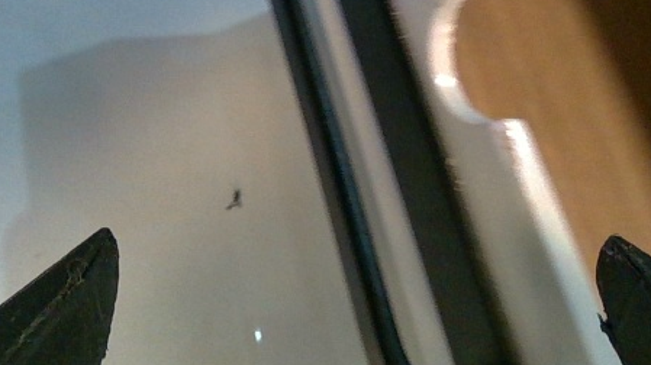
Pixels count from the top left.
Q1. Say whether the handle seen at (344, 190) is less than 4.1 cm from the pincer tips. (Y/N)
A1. N

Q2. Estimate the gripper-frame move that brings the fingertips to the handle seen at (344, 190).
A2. right by 0.2 cm, then down by 3.1 cm, then forward by 6.0 cm

